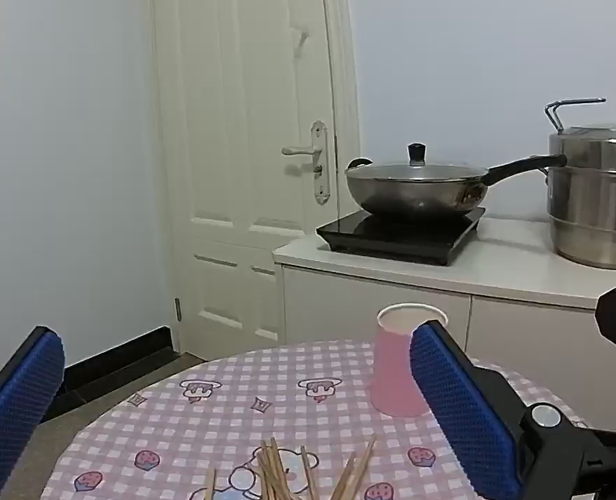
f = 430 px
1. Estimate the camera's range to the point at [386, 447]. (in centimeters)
40
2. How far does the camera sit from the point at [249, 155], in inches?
57
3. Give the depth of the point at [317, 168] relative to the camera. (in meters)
1.30
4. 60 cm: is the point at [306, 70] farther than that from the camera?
yes
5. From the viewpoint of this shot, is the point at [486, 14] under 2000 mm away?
yes
